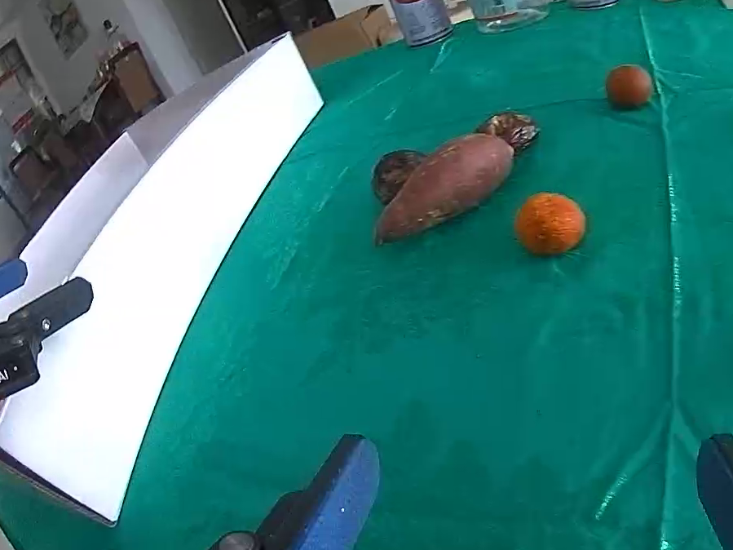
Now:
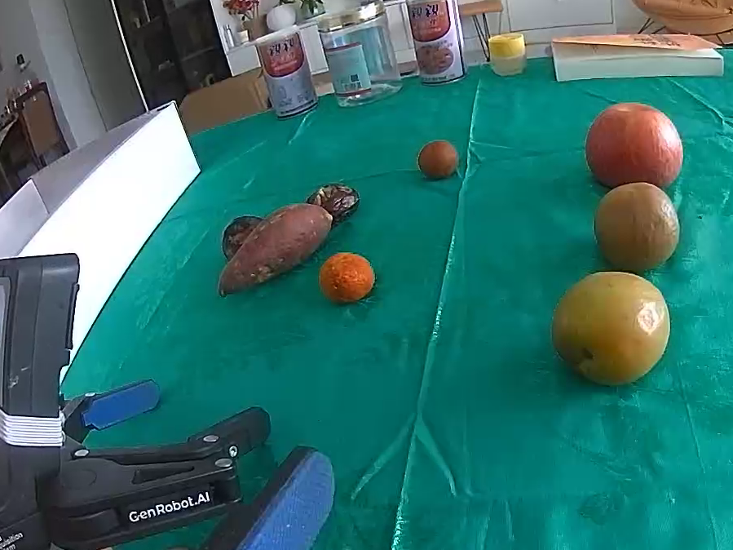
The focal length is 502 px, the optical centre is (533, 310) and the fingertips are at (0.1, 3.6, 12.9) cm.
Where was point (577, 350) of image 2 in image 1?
out of view
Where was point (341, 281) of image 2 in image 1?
[548, 228]
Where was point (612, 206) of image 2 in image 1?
out of view
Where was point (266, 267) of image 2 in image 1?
[437, 210]
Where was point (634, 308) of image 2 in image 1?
out of view
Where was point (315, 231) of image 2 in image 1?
[498, 166]
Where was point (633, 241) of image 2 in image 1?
out of view
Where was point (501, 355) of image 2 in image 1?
out of view
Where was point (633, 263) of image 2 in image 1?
out of view
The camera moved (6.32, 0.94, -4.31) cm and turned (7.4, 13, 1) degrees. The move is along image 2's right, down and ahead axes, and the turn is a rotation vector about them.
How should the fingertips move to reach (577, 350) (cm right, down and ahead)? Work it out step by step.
Match in image 1: out of view, so can't triangulate
Estimated depth ≈ 20.8 cm
Right of the camera = (x - centre x) * depth / focal length = (577 - 533) * 20.8 / 502 = 1.8 cm
Down from the camera = (y - centre y) * depth / focal length = (350 - 310) * 20.8 / 502 = 1.7 cm
Offset = (right, down, depth) - fingertips = (1.8, 1.7, 20.8) - (0.1, 3.6, 12.9) = (1.7, -1.9, 7.9) cm
Would closing now pinch that exact spot? no
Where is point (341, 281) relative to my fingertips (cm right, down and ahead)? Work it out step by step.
Match in image 1: (548, 228)
Lens distortion: too large to triangulate
Estimated depth ≈ 26.9 cm
Right of the camera ≈ -10.8 cm
Down from the camera ≈ -1.6 cm
Offset = (right, down, depth) - fingertips = (-10.8, -1.6, 26.9) - (0.1, 3.6, 12.9) = (-10.9, -5.2, 14.0) cm
Would closing now pinch that exact spot? no
